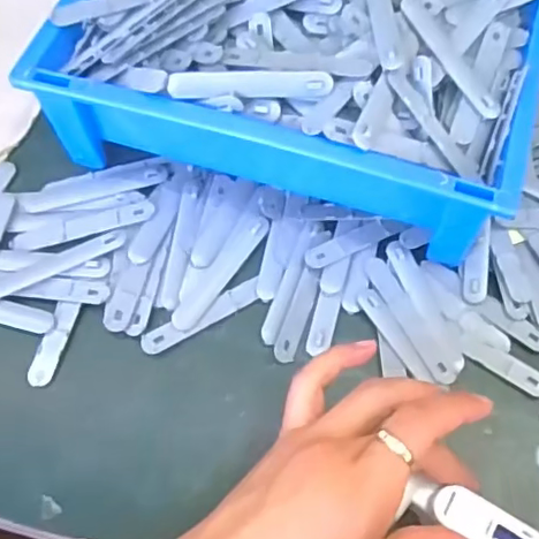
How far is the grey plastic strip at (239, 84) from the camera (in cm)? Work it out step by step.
Edge pixels: (166, 84), (333, 84)
Real size: about 9.8 cm
Apparent size = 333 - 166 = 167 px
Focal length: about 660 px
Distance = focal length * real size / apparent size = 660 * 9.8 / 167 = 38.7 cm
